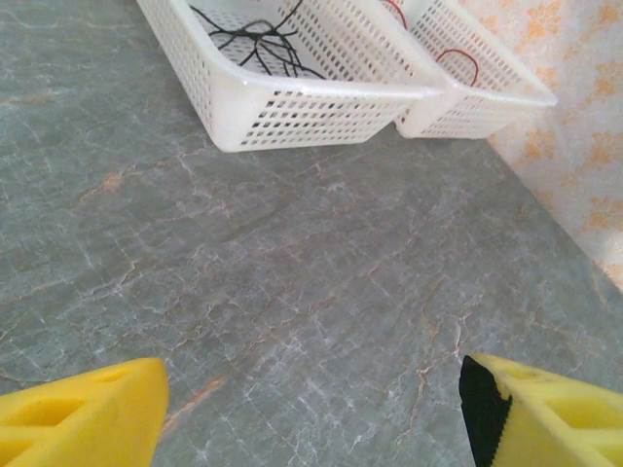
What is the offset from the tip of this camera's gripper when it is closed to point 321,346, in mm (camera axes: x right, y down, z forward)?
(10, 47, 183)

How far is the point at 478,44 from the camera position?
24.21 inches

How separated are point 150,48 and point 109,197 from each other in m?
0.21

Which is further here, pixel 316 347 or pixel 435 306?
pixel 435 306

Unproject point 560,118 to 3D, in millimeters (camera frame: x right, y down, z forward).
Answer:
(390, -179, 583)

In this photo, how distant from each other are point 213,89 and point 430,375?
0.911 ft

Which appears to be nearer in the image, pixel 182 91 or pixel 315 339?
pixel 315 339

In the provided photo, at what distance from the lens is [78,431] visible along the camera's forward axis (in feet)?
0.20

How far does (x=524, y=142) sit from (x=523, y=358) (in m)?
0.42

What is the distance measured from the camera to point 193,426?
0.21 metres

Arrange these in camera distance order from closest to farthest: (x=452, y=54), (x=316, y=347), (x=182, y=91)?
1. (x=316, y=347)
2. (x=182, y=91)
3. (x=452, y=54)

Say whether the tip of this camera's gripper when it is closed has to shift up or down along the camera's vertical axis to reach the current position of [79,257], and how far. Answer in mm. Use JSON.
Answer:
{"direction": "up", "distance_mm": 20}

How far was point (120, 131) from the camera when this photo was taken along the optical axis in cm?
31.9

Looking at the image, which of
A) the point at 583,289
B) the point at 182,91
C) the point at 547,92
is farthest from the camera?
the point at 547,92

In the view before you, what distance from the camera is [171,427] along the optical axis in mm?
209

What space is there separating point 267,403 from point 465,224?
318 mm

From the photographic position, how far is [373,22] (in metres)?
0.44

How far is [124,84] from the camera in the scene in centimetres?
35.6

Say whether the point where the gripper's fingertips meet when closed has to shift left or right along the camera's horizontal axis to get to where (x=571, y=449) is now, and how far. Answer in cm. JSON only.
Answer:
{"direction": "right", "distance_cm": 3.7}

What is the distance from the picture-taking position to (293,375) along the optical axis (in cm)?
25.5

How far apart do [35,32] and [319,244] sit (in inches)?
12.78

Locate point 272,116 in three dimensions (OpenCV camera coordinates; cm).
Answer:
(-2.8, -9.6, 30.9)

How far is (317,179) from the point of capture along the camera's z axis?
1.269ft

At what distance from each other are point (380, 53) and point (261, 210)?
9.81 inches

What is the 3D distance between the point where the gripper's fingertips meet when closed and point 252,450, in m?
0.16

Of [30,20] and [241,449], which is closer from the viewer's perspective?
[241,449]

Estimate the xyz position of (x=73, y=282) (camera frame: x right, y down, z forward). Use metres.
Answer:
(-0.143, 0.030, 0.233)
